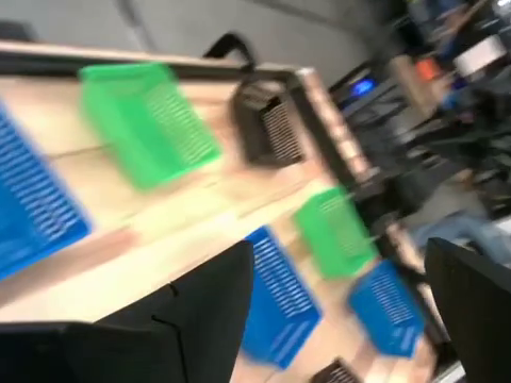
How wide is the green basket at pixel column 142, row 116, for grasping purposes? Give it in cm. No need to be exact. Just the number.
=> 12
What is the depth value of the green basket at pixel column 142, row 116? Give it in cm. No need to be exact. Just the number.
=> 48
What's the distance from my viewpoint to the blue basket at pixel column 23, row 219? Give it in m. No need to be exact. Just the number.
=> 0.32
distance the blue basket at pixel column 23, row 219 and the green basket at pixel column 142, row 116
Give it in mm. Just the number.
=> 207
